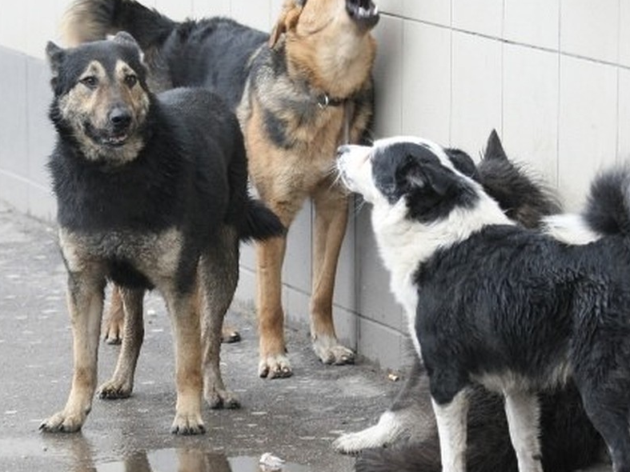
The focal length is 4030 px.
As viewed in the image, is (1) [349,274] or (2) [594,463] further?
(1) [349,274]

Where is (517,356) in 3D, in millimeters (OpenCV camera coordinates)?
(654, 389, 13031)

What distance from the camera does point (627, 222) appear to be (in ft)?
41.6

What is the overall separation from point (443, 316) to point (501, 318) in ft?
1.11

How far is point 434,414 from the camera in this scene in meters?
14.4

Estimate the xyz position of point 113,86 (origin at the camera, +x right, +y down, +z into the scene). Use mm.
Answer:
(-753, -560, 15039)

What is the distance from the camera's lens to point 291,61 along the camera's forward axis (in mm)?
17638

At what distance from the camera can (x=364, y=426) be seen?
15958mm

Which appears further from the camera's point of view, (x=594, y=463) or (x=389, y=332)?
(x=389, y=332)

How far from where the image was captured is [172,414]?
640 inches

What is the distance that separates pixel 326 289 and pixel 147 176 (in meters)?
2.84

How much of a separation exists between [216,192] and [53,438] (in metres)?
1.21

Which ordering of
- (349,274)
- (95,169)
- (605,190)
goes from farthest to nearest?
1. (349,274)
2. (95,169)
3. (605,190)

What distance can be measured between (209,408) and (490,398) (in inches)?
98.4

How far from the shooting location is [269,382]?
17.5m

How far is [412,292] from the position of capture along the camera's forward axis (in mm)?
13520

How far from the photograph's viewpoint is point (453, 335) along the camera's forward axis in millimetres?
13209

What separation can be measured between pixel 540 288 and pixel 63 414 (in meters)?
3.27

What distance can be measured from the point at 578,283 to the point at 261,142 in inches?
206

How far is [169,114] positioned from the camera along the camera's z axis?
15.8 metres

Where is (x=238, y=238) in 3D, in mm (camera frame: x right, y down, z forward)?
(-319, 8, 16732)

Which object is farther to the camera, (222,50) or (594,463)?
(222,50)

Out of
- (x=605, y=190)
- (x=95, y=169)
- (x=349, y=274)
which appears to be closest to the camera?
(x=605, y=190)
